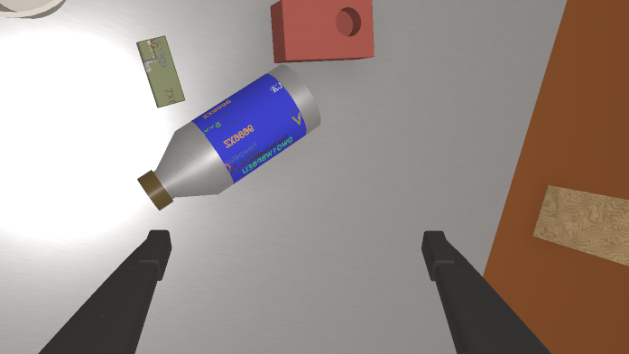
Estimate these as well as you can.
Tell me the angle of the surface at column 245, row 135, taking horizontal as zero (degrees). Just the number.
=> 6
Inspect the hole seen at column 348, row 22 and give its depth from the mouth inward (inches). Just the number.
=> 0.6
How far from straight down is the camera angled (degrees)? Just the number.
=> 24
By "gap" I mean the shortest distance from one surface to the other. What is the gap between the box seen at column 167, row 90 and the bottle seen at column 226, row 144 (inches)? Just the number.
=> 0.7
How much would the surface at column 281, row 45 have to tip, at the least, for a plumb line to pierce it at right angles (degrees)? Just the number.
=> 89
